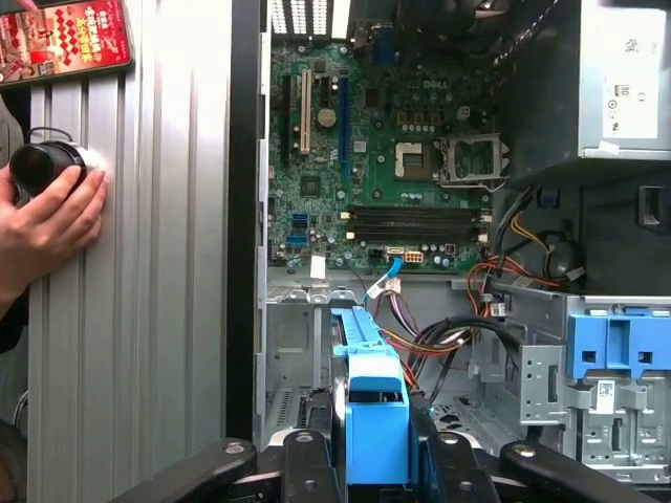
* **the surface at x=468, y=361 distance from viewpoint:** 46.1cm
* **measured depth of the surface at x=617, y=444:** 31.5cm
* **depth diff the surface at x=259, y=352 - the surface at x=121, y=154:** -15.8cm
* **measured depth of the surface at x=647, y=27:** 30.9cm
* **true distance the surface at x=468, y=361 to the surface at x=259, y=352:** 26.7cm
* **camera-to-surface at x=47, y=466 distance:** 44.9cm
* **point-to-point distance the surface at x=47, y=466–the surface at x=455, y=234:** 51.1cm
